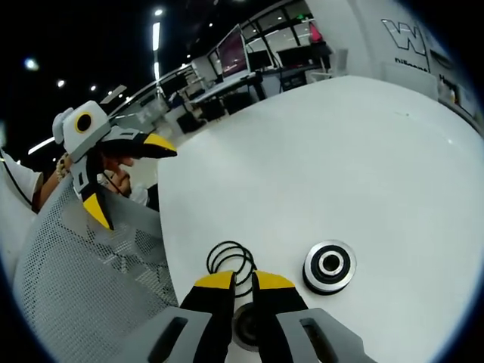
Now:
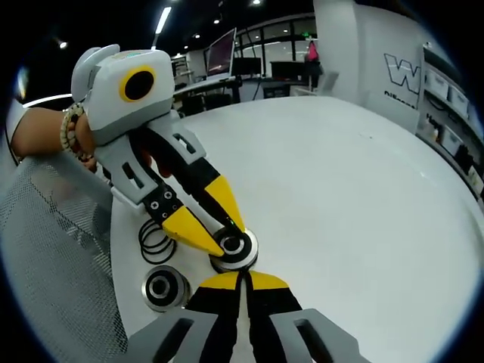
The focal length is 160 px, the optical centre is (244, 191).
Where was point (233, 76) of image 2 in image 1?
[252, 72]
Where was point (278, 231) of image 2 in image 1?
[361, 235]
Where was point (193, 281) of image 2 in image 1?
hidden
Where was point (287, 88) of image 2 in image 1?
[302, 74]
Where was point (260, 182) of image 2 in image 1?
[328, 183]
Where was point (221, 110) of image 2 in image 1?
[249, 109]
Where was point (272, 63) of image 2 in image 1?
[279, 52]
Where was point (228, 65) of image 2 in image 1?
[244, 62]
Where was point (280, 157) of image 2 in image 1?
[337, 151]
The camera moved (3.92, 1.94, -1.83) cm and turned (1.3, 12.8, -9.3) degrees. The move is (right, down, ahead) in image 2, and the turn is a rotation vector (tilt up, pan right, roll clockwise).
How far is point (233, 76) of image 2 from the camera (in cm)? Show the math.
Match in image 1: (252, 72)
Lens distortion: too large to triangulate
Depth by eye ≈ 52.0 cm
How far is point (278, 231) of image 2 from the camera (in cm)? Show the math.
Match in image 1: (361, 235)
Lens distortion: too large to triangulate
Depth by eye ≈ 15.4 cm
